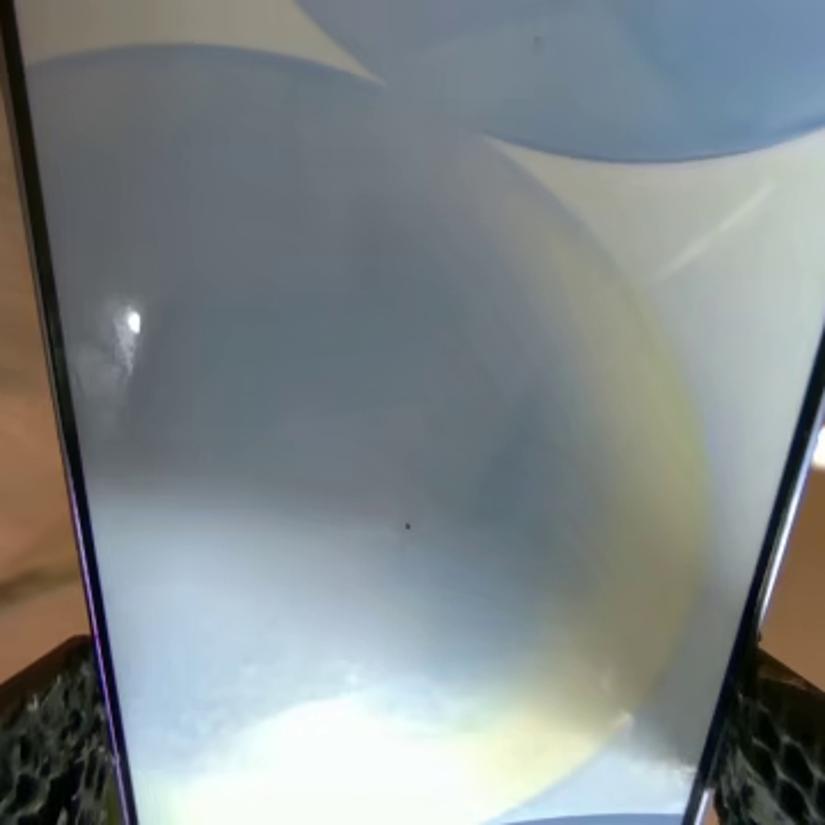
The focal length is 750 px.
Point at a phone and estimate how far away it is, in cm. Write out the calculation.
Pixel: (452, 237)
Edge pixels: (58, 412), (821, 412)
Apparent span = 821 - 58 = 763 px
True span: about 7.5 cm
Depth = focal length * true span / apparent span = 750 * 7.5 / 763 = 7.4 cm
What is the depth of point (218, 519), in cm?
7.9
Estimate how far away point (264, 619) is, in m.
0.083
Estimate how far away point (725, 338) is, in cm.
7.1
